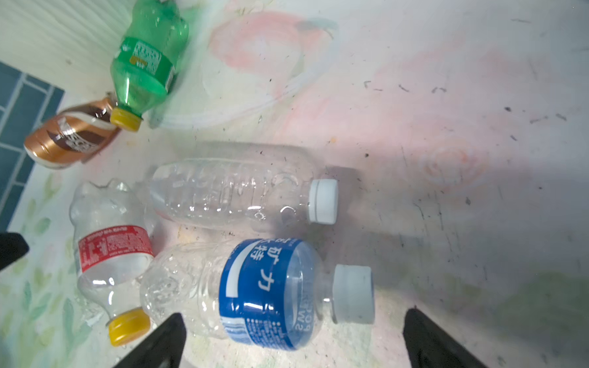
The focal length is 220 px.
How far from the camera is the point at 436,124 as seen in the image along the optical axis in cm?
17.1

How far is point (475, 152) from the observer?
0.16 meters

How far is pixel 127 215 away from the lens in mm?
230

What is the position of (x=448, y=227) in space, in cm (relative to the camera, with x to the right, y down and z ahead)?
(10.4, 2.8, 15.1)

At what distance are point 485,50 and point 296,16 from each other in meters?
0.18

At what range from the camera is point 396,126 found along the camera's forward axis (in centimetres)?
18.3

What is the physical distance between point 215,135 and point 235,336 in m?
0.20

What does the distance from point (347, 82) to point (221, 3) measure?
23.4 centimetres

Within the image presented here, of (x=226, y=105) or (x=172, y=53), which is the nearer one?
(x=226, y=105)

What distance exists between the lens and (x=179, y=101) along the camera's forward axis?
0.30 meters

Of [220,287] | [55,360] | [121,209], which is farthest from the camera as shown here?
[55,360]

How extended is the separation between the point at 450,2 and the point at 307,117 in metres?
0.14

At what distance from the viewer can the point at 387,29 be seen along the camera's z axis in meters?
0.21

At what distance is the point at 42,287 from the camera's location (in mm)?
318

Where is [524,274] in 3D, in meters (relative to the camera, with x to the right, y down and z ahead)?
(0.136, 0.050, 0.131)

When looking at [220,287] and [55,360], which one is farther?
[55,360]

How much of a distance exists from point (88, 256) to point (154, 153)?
0.14 meters

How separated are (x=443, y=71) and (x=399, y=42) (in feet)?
0.15

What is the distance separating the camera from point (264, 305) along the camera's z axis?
4.06 inches

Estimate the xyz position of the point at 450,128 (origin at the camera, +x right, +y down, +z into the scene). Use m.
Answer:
(0.114, -0.037, 0.167)

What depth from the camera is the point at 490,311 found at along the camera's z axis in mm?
132

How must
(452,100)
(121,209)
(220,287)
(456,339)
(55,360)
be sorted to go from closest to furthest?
1. (220,287)
2. (456,339)
3. (452,100)
4. (121,209)
5. (55,360)

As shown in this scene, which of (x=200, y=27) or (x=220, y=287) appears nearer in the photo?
(x=220, y=287)
